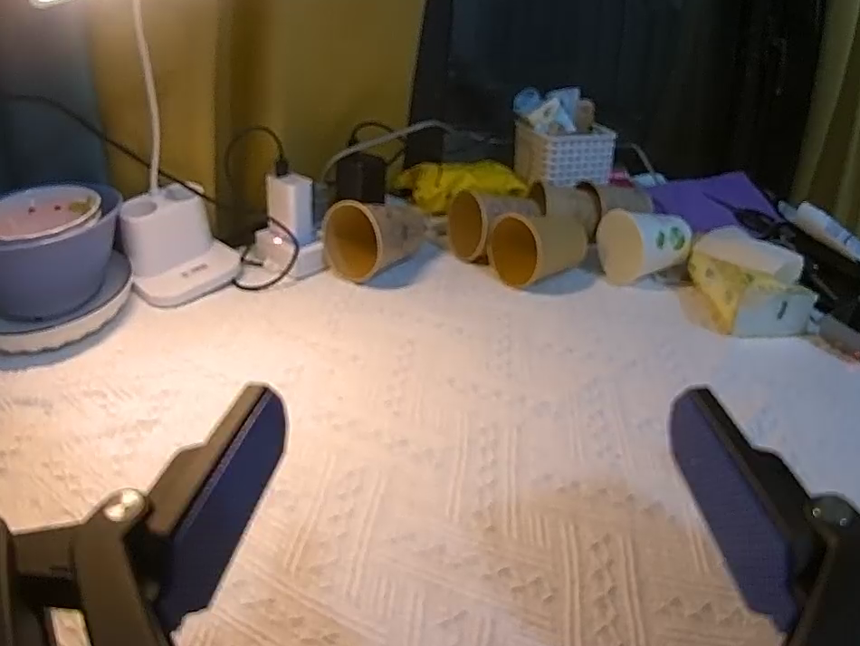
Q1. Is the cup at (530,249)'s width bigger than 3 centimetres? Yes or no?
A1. yes

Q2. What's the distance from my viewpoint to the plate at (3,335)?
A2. 30.5 centimetres

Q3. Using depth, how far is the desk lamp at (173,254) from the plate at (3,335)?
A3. 18.4 centimetres

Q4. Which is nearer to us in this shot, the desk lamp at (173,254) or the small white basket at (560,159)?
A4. the desk lamp

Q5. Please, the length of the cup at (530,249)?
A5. 9.5 centimetres

